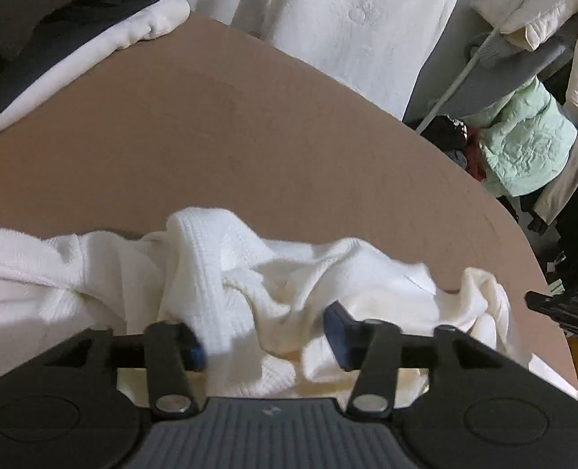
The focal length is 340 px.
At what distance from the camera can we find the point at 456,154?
3.483 ft

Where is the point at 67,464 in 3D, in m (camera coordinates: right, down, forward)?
(-0.039, 0.041, 0.039)

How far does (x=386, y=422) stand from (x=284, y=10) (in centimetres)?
87.1

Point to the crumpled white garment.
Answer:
(266, 274)

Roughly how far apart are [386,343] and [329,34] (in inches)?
34.38

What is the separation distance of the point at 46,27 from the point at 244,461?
0.368 meters

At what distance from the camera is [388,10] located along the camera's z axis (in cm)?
71.8

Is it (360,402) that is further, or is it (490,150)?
(490,150)

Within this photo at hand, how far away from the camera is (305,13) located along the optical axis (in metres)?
0.707

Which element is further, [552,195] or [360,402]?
[552,195]

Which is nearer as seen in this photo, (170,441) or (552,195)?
(170,441)

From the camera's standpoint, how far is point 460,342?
3.54 inches

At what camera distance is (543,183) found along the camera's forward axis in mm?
977

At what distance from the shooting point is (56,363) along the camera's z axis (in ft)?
0.236

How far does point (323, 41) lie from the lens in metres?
0.768

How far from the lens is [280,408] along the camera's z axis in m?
0.065

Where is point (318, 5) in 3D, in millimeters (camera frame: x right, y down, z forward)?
(82, -579, 701)

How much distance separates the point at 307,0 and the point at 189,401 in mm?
881
